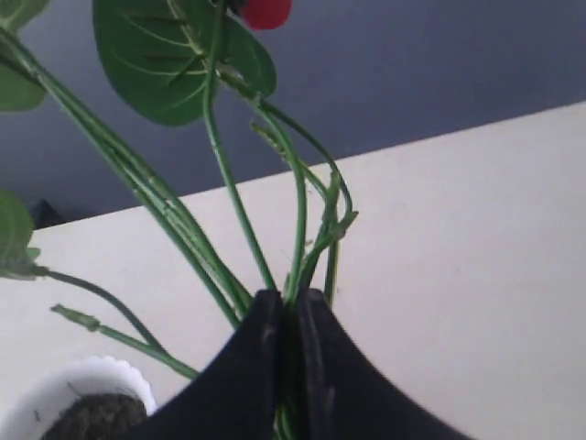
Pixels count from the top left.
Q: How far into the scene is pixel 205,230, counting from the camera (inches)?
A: About 21.0 in.
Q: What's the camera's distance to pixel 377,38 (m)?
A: About 0.780 m.
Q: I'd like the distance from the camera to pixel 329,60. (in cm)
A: About 80.7 cm.
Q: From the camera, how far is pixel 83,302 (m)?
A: About 0.506 m.
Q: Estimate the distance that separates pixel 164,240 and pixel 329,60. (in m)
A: About 0.457 m.
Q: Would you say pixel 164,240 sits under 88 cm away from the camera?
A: Yes.
